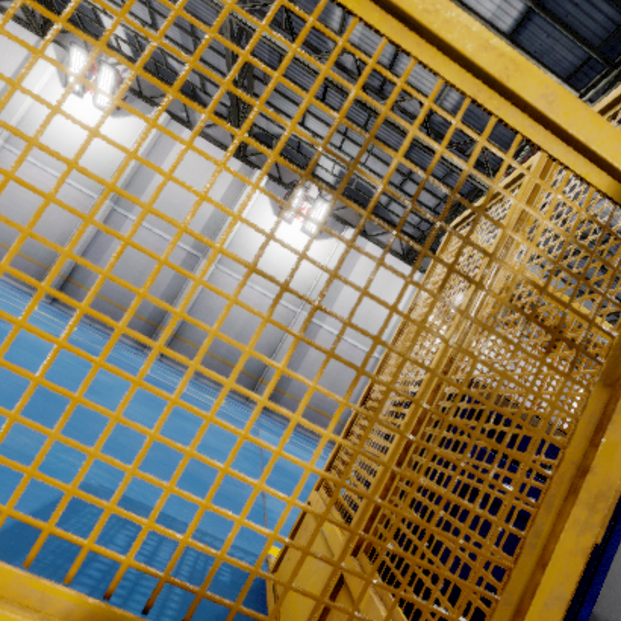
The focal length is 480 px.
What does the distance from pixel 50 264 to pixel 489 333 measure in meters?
20.0

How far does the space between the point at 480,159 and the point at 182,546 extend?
14494 millimetres

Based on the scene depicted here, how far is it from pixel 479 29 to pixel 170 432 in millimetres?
5155

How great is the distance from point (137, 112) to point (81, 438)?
327cm

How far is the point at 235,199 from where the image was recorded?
19515 millimetres

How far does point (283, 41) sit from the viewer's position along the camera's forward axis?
739mm

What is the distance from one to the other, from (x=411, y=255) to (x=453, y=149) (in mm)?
5958

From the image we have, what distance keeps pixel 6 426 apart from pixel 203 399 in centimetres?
1117

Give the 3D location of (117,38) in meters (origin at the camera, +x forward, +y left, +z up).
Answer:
(19.02, 6.44, 9.21)

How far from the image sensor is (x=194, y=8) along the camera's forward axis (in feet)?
49.3

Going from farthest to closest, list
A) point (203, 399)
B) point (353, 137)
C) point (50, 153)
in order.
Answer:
point (353, 137), point (203, 399), point (50, 153)

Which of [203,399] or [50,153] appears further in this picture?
[203,399]

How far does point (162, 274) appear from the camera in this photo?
1882 centimetres

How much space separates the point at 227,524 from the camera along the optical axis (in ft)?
10.1

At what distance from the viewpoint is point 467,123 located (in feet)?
41.3

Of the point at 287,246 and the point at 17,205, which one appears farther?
the point at 17,205

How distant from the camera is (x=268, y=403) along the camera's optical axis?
66 cm

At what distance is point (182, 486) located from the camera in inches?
136

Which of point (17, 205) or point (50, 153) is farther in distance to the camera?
point (17, 205)

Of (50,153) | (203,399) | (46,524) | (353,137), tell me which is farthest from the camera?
(353,137)

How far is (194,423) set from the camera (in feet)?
22.5

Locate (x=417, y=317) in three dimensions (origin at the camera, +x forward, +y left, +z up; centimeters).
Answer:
(275, -63, -5)

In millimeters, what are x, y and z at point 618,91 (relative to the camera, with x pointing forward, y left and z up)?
(1501, -982, 690)
